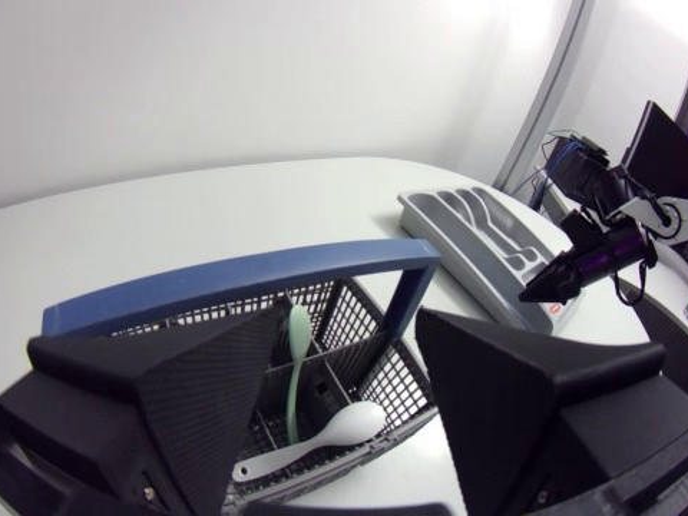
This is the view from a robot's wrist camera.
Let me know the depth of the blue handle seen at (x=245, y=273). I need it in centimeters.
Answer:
12.4
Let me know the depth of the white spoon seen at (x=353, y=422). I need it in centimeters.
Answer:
19.2
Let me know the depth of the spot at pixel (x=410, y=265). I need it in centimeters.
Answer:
17.4
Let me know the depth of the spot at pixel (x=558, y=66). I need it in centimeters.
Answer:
63.1
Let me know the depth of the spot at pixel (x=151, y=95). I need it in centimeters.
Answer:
42.0
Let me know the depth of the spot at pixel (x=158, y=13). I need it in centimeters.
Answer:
32.8
